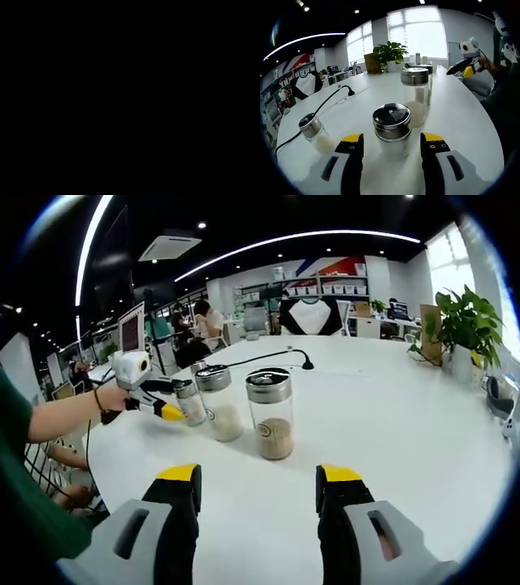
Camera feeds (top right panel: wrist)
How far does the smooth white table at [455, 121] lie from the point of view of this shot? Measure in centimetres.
About 16.6 cm.

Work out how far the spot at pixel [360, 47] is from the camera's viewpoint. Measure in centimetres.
About 297.2 cm.

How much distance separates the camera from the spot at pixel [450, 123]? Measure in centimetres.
About 16.7 cm.

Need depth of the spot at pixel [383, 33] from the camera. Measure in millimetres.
About 2261 mm.

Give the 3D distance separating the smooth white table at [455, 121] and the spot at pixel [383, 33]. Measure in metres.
About 3.038 m.

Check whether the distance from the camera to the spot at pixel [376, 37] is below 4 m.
Yes.

